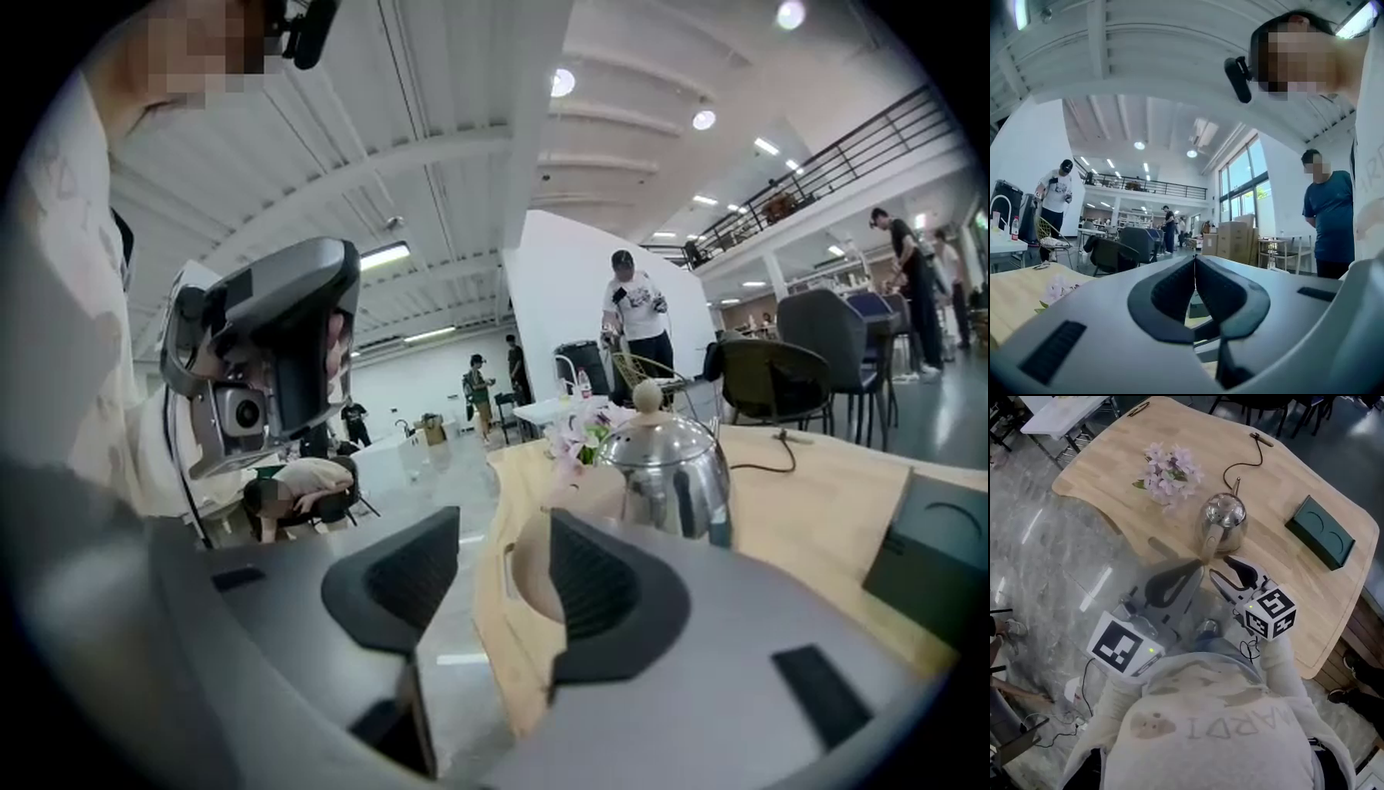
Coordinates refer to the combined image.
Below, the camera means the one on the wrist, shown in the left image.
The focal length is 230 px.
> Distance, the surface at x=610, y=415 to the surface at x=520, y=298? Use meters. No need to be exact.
2.74 meters
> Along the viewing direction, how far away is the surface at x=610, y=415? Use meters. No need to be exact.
0.37 meters
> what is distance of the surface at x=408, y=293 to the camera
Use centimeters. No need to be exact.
338 centimeters
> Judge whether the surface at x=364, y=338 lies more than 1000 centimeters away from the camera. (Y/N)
N
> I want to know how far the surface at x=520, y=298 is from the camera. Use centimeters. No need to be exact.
282 centimeters
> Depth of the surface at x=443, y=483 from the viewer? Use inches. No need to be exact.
111 inches
